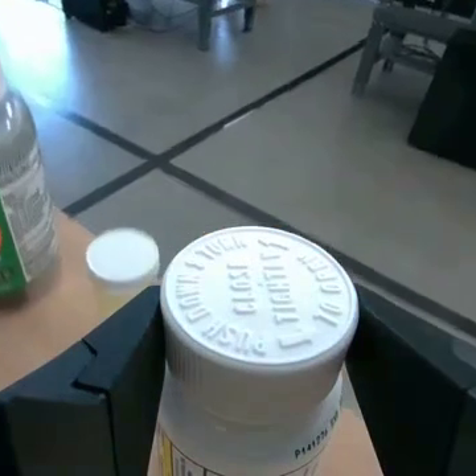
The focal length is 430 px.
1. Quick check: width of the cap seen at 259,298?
approximately 3.9 cm
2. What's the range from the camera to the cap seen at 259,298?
approximately 9.1 cm
